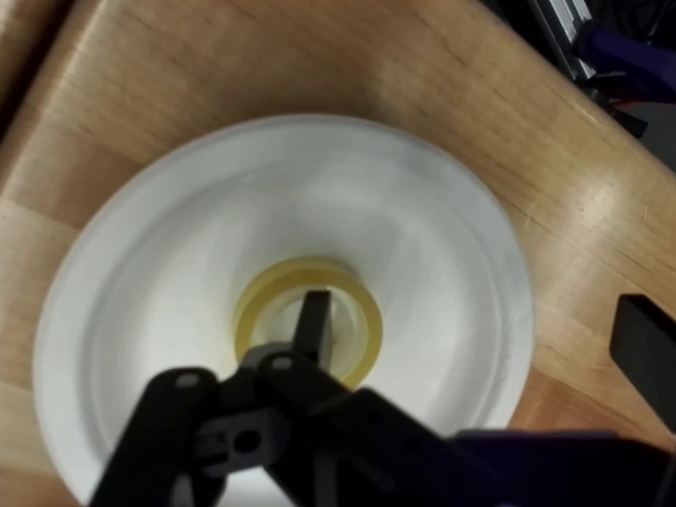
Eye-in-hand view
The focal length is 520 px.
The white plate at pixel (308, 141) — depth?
~15.1 cm

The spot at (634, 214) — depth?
~20.6 cm

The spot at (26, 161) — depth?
~14.9 cm

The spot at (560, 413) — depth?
~22.6 cm

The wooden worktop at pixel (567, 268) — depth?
~20.4 cm

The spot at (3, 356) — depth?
~16.3 cm

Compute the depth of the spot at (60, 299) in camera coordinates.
~13.9 cm

